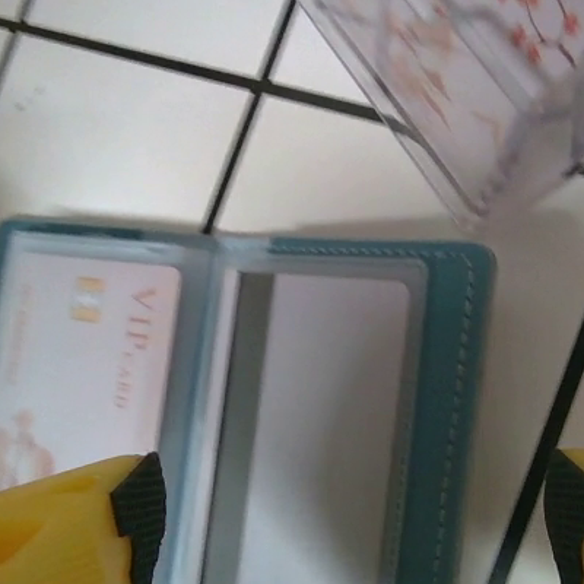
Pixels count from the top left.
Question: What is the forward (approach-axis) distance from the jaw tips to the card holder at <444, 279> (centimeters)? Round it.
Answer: 4cm in the pointing direction.

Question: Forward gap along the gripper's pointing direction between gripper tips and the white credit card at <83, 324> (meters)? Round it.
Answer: 0.06m forward.

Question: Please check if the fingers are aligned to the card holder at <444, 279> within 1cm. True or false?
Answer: False

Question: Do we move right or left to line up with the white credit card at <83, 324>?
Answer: That's left.

